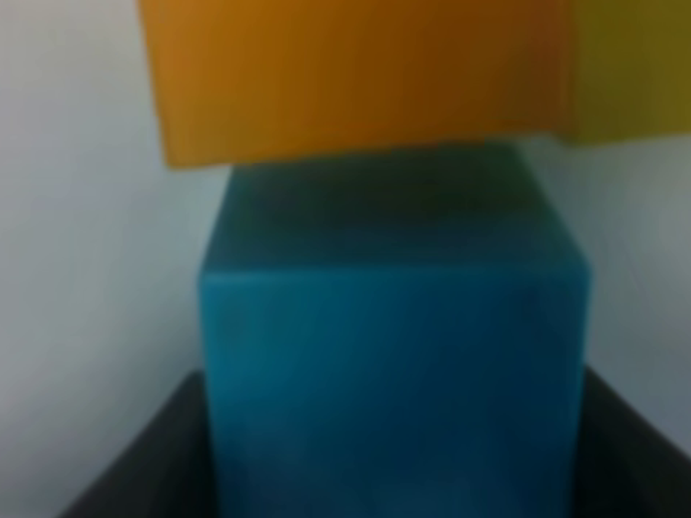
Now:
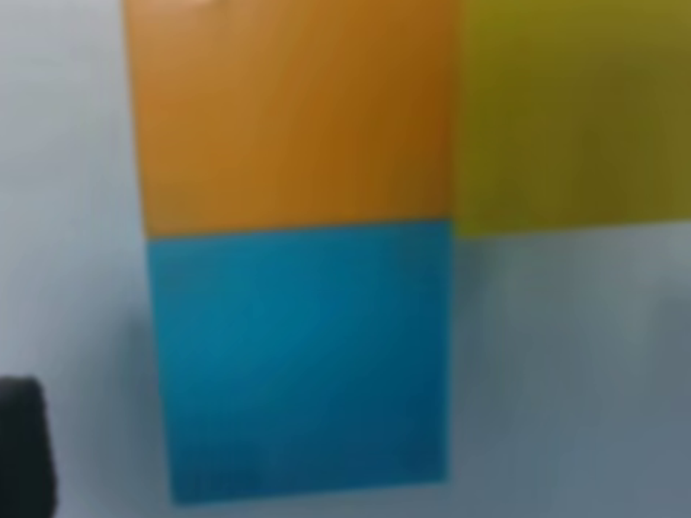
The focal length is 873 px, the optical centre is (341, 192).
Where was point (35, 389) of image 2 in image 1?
on the gripper
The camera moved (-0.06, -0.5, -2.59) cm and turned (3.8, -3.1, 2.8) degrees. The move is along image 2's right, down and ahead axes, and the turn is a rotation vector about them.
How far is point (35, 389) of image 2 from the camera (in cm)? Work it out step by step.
In image 1: it moves with the camera, so can't triangulate
Depth by eye: about 11.6 cm
